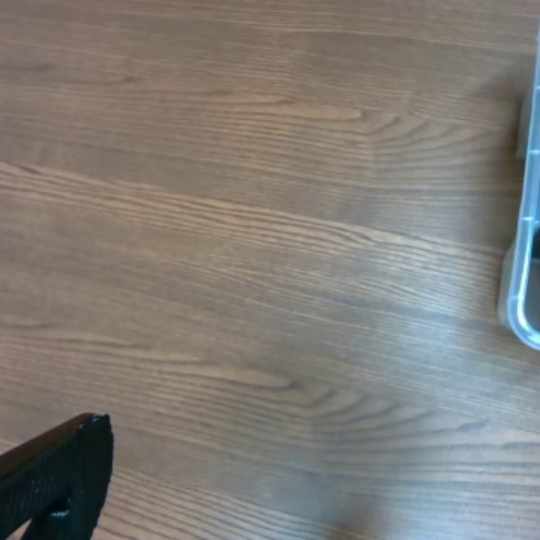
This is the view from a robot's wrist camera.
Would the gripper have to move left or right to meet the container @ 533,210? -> Right, no doubt.
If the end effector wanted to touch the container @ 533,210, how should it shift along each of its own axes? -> You'd move 5.2 in right, 1.6 in down and 10.1 in forward.
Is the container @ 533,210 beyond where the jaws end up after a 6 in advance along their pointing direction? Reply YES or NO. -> YES
